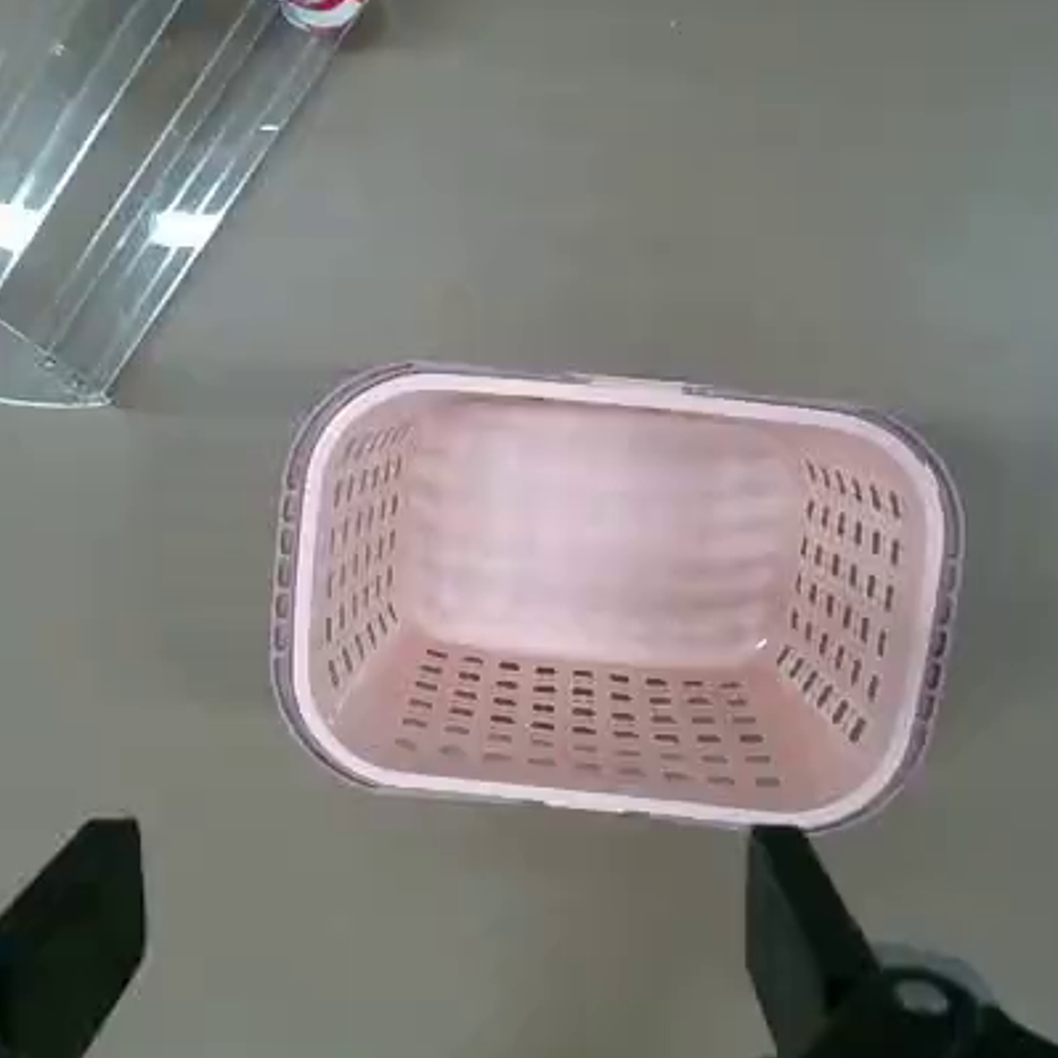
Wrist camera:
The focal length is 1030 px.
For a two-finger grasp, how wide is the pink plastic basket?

0.197m

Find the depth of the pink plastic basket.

0.630m

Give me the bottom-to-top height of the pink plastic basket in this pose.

0.175m

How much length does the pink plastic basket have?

0.299m

